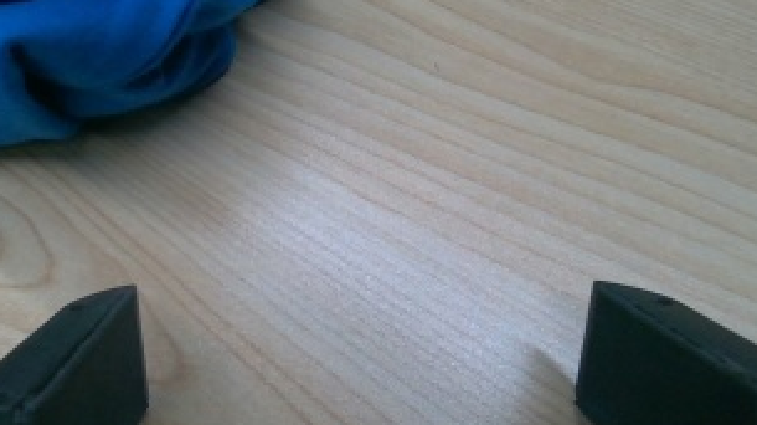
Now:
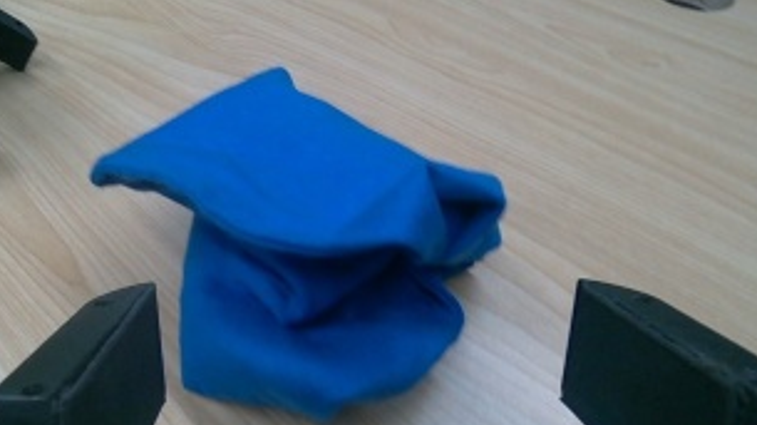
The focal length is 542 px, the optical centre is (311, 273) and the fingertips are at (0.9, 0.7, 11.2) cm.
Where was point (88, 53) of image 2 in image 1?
out of view
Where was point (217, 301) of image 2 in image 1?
out of view
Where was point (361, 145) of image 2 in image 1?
out of view
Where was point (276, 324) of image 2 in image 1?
out of view
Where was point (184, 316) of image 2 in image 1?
out of view
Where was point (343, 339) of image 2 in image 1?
[46, 4]
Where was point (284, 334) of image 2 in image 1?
out of view
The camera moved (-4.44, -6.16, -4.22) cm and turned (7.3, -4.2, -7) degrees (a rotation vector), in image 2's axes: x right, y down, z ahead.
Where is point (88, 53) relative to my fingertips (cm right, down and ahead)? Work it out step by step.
Same point in image 1: out of view, so can't triangulate
Estimated depth ≈ 30.1 cm
Right of the camera = (x − centre x) × depth / focal length = (88 − 311) × 30.1 / 542 = -12.4 cm
Down from the camera = (y − centre y) × depth / focal length = (53 − 273) × 30.1 / 542 = -12.2 cm
From the fingertips = (right, down, depth) − fingertips = (-12.4, -12.2, 30.1) − (0.9, 0.7, 11.2) = (-13.3, -12.9, 18.9) cm
Between the fingers? no
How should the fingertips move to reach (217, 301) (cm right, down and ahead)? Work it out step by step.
Same point in image 1: out of view, so can't triangulate
Estimated depth ≈ 16.6 cm
Right of the camera = (x − centre x) × depth / focal length = (217 − 311) × 16.6 / 542 = -2.9 cm
Down from the camera = (y − centre y) × depth / focal length = (301 − 273) × 16.6 / 542 = 0.9 cm
From the fingertips = (right, down, depth) − fingertips = (-2.9, 0.9, 16.6) − (0.9, 0.7, 11.2) = (-3.8, 0.2, 5.4) cm
Between the fingers? no
